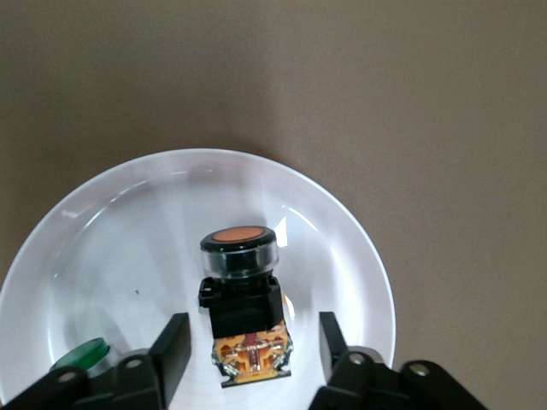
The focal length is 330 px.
The switch at (244, 301) is at a depth of 14.2 centimeters.
Along the camera's viewing axis, the white plate at (344, 248) is 16.7 centimeters out.
Seen from the camera, the point at (474, 64) lies at a depth of 17.3 centimeters.
The point at (218, 214) sits 16.0 centimeters from the camera.
The camera is separated from the point at (109, 154) by 15.8 centimeters.
The camera sees the point at (415, 358) at a depth of 18.7 centimeters.
Judging by eye, the point at (408, 280) is 18.2 centimeters from the camera.
The camera is separated from the point at (519, 216) by 18.5 centimeters.
